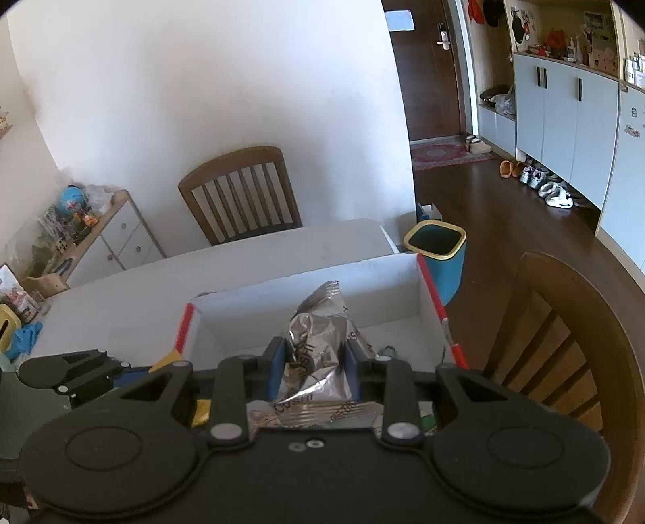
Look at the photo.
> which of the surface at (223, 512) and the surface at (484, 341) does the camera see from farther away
The surface at (484, 341).
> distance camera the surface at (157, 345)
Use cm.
45.7 centimeters.
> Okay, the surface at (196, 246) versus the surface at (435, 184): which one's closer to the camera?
The surface at (196, 246).
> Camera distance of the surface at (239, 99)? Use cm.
98.3 centimeters.
